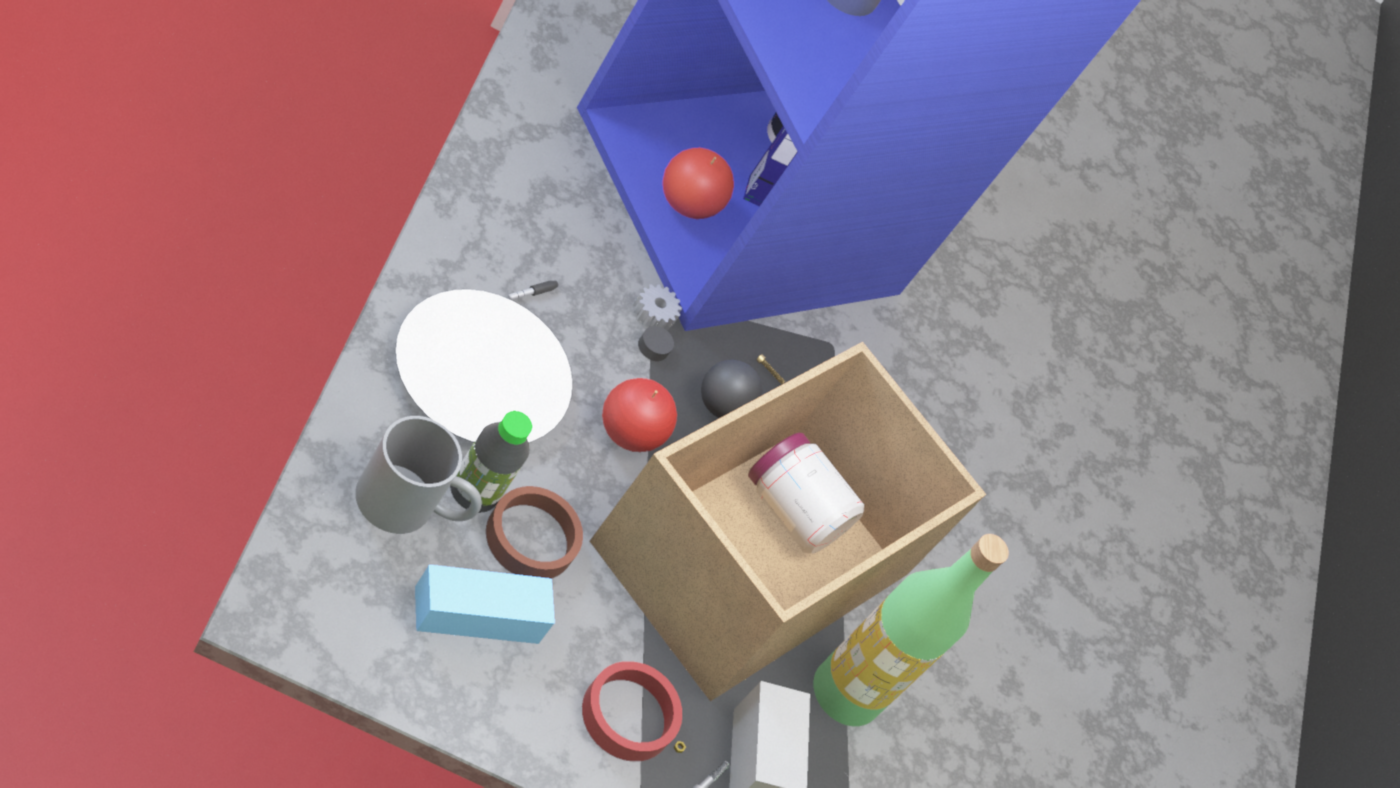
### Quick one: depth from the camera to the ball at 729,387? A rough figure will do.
approx. 2.4 m

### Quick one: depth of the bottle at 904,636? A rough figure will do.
approx. 2.2 m

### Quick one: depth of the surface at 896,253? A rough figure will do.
approx. 2.6 m

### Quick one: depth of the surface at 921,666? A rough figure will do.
approx. 2.2 m

